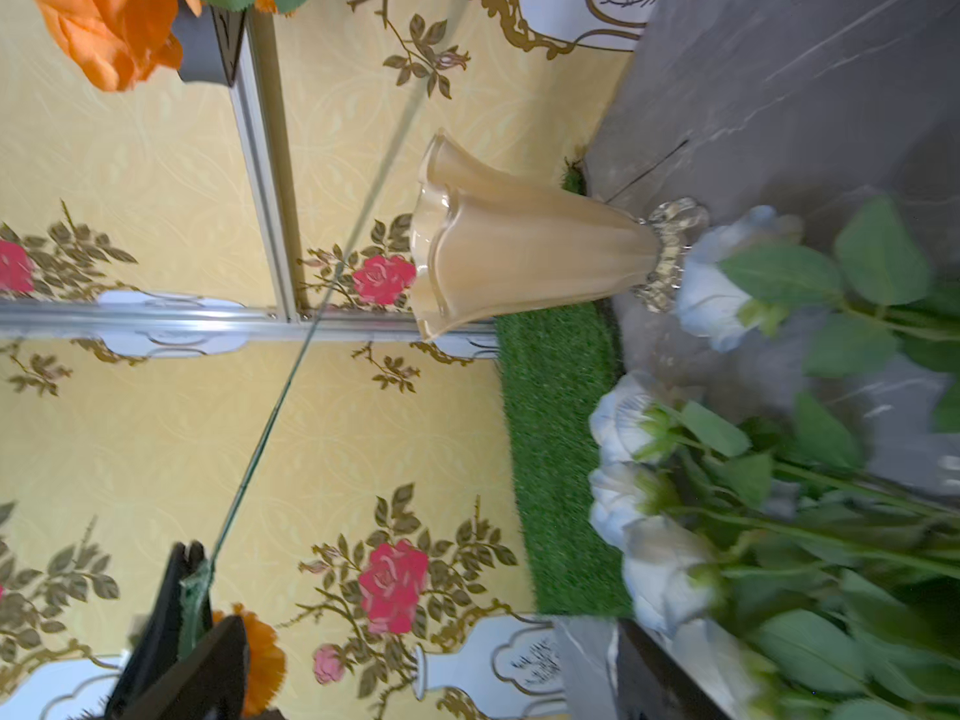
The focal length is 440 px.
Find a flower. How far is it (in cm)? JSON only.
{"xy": [394, 578], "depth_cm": 69.1}
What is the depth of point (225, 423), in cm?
76.2
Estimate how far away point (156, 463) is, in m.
0.724
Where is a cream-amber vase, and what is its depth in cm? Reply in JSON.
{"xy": [516, 245], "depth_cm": 31.3}
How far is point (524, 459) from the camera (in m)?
0.695
